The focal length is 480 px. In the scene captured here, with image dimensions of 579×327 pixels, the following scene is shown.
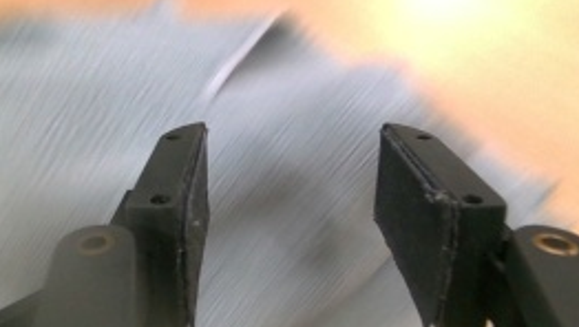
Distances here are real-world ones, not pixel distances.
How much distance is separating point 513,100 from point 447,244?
0.199 meters

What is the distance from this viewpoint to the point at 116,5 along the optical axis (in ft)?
1.086

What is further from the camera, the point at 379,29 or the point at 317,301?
the point at 379,29

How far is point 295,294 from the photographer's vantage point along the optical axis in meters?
0.196

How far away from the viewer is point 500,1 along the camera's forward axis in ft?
0.963

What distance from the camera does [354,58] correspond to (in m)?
0.276

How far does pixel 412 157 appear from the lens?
0.304 ft

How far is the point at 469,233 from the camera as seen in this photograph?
75 mm

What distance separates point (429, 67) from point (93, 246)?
0.235 meters

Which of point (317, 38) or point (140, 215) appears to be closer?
point (140, 215)

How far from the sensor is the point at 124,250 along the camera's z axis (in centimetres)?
6.6

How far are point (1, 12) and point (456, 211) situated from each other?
1.250 ft

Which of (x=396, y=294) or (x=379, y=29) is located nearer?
(x=396, y=294)

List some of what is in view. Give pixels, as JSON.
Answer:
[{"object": "towel", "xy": [5, 175]}]

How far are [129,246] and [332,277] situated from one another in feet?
0.466

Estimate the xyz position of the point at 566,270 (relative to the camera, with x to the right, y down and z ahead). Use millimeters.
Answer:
(36, 14, 66)

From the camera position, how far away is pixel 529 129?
0.784ft

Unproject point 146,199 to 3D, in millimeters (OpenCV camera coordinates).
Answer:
(-22, 6, 74)
